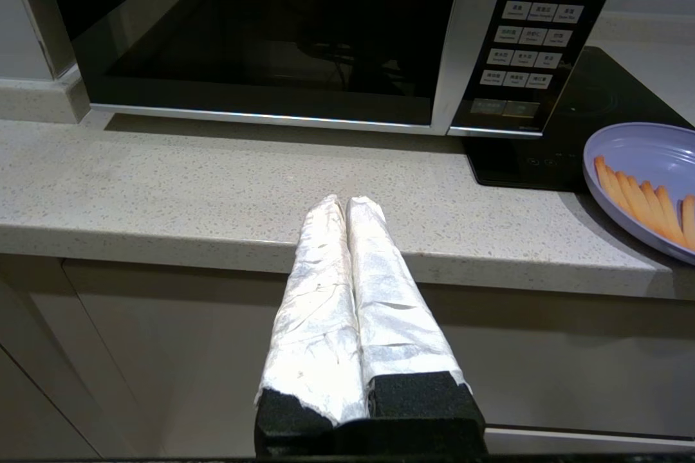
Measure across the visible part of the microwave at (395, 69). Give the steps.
Actual size ≈ 48.5 cm
Opposite edges: (79, 69), (573, 69)
Size in the image = 573 - 79 = 494 px
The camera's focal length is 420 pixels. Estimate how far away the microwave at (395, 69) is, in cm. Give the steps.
Depth = focal length × actual size / size in the image = 420 × 48.5 / 494 = 41.2 cm
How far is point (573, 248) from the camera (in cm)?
37.0
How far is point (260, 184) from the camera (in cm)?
42.1
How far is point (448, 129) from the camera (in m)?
0.44
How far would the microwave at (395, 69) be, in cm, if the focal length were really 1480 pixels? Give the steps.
Depth = focal length × actual size / size in the image = 1480 × 48.5 / 494 = 145.3 cm
